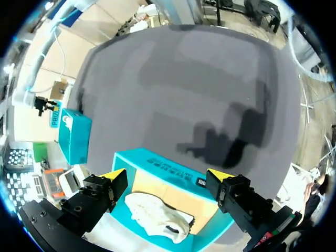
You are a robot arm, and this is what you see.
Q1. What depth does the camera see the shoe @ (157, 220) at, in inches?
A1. 10.9 in

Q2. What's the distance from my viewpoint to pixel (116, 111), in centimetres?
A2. 48.4 cm

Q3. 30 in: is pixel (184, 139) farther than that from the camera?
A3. No

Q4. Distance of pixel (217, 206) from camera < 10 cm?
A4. No

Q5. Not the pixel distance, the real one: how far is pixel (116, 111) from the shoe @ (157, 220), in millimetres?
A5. 485 mm

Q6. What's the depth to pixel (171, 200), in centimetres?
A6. 36.1 cm

